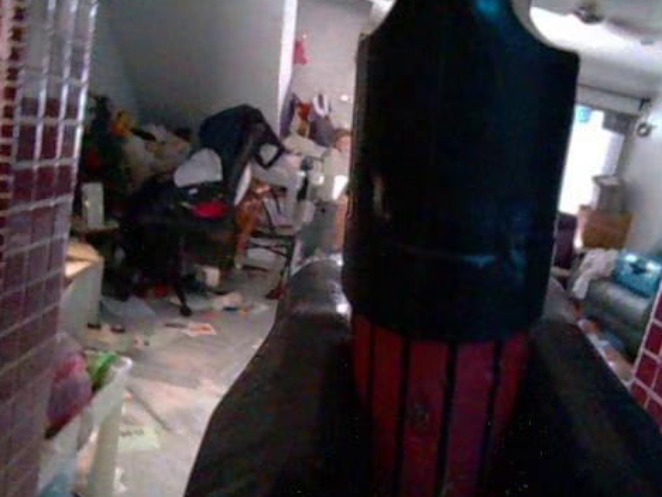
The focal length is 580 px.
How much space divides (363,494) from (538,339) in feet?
0.088

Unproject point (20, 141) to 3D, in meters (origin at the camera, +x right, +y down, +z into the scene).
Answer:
(-0.336, -0.116, 0.651)

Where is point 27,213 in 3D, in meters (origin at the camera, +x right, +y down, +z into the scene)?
(-0.350, -0.040, 0.692)

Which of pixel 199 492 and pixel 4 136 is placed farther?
pixel 4 136

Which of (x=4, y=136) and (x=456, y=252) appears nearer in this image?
(x=456, y=252)

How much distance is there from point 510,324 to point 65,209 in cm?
80.9

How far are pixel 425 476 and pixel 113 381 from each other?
4.238ft

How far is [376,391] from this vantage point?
2.51 inches

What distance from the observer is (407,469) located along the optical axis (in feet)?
0.213

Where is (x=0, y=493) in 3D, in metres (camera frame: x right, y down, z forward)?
(-0.419, 0.312, 0.760)

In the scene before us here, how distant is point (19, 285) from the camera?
2.320 feet

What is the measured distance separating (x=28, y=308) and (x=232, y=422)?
0.765 m

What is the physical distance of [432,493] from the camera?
6.6 cm

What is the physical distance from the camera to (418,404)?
0.062 metres

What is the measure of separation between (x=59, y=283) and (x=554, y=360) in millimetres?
832

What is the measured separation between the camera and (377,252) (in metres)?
0.059

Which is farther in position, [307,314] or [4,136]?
[4,136]

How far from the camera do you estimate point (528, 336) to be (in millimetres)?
64

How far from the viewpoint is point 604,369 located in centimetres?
6.1

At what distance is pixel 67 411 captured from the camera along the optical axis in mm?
1049
